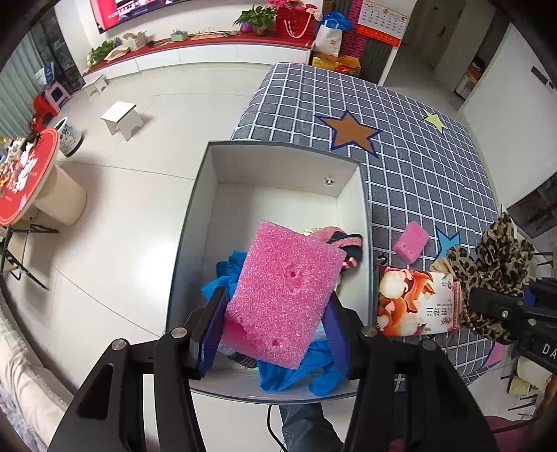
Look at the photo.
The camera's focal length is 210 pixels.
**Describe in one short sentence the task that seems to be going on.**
A gripper is moving a pink sponge-like block into or out of an open box.

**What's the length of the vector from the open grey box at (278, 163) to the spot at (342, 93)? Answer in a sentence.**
I'd say 14.1 inches.

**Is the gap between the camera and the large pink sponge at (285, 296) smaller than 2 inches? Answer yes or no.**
No.

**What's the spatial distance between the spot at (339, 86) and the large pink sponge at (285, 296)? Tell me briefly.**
Around 22.7 inches, point to point.

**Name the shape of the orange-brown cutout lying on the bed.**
A star.

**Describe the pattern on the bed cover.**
A light grid on dark grey.

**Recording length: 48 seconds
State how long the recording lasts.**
The recording lasts 48 seconds.

